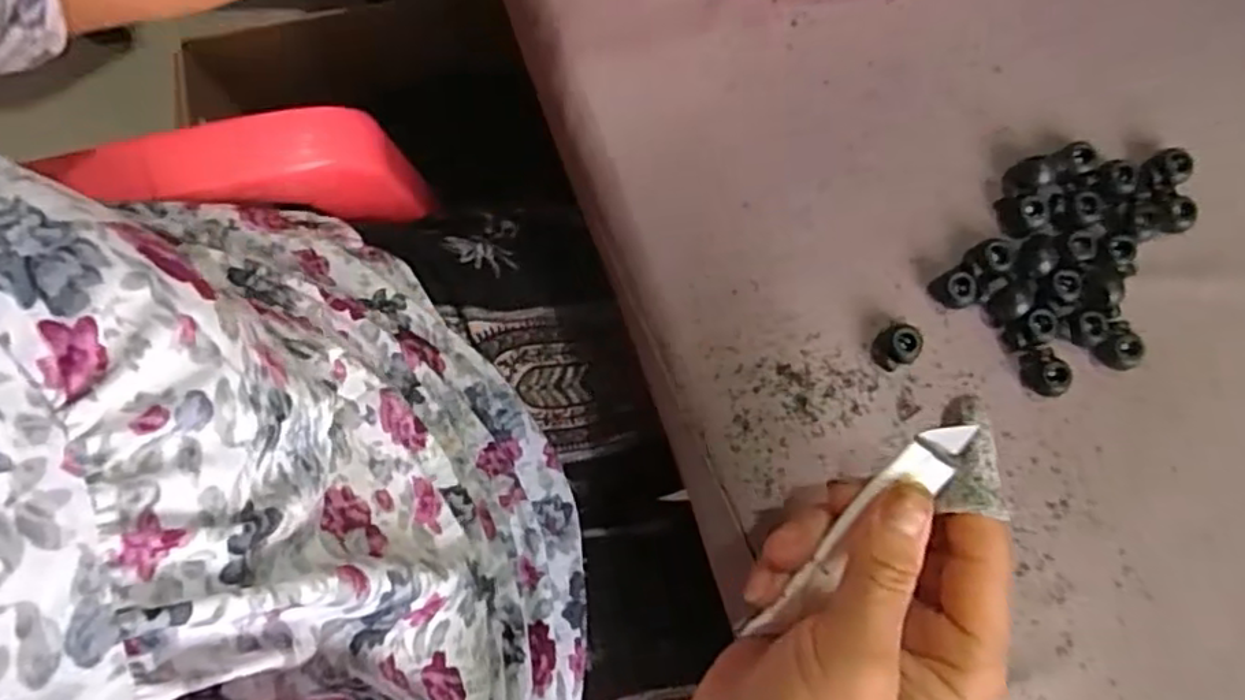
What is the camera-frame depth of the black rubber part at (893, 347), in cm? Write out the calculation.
Edges: (870, 346), (922, 346)
Physical span across the line of sight ≈ 2.1 cm
Span in pixels = 922 − 870 = 52 px
Focal length ≈ 820 px
Depth = focal length × physical span ÷ span in pixels = 820 × 2.1 ÷ 52 = 33.1 cm
